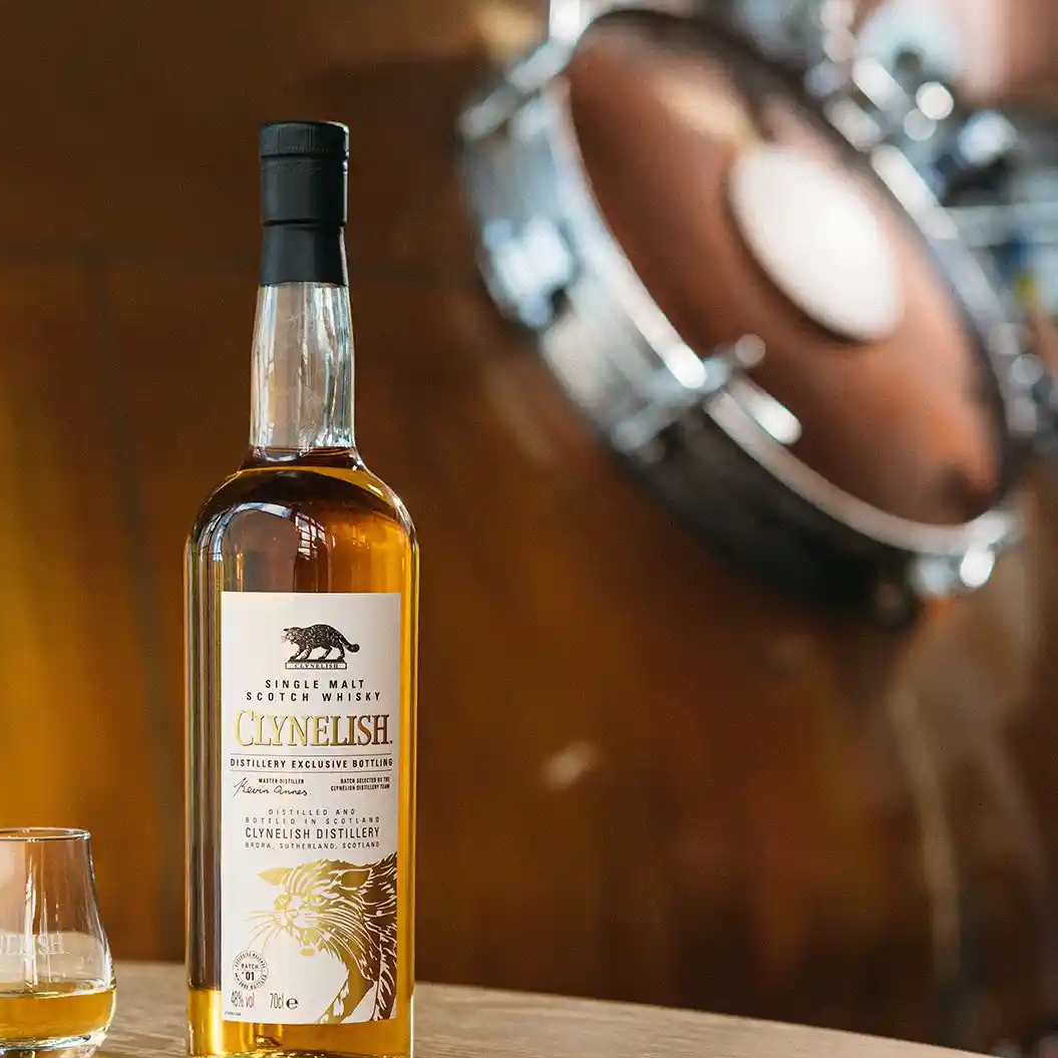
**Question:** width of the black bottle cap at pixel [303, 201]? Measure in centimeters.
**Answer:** Probably around 2.8 centimeters.

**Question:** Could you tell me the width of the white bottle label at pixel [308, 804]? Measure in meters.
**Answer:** roughly 0.057 meters

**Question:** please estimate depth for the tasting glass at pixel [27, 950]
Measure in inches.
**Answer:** Estimated at 47.7 inches.

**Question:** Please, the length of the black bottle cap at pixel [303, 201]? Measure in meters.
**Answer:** I'd put the black bottle cap at pixel [303, 201] at 0.052 meters.

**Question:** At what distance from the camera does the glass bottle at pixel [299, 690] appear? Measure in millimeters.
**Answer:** It's roughly 1187 millimeters from the lens.

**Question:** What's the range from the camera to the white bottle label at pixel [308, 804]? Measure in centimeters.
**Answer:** Estimated at 118.6 centimeters.

